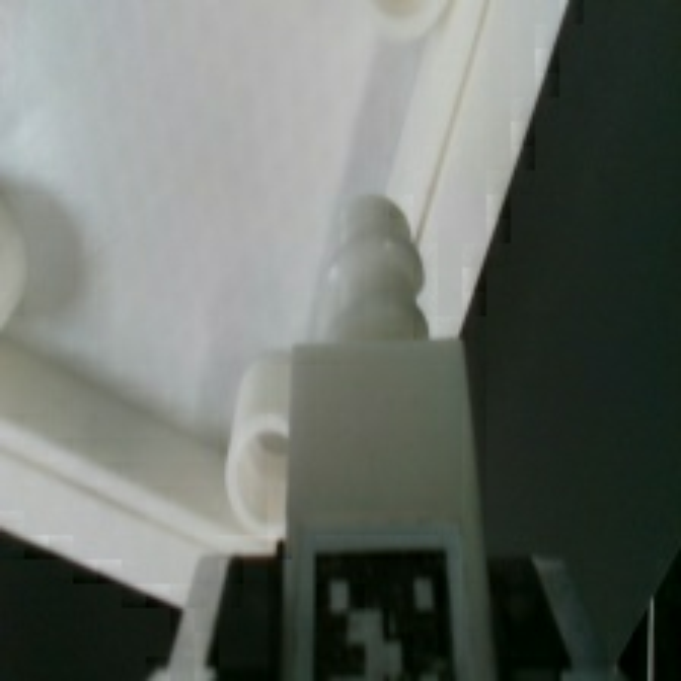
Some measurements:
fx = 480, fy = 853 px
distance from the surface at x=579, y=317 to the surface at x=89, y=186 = 0.190 metres
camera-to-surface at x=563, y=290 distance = 0.193 metres
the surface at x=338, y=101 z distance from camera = 0.168 metres
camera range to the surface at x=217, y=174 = 0.174 metres
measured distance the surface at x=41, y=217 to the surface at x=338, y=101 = 0.111 metres
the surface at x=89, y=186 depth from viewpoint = 0.173 metres
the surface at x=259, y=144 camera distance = 0.171 metres
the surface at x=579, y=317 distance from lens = 0.197 metres
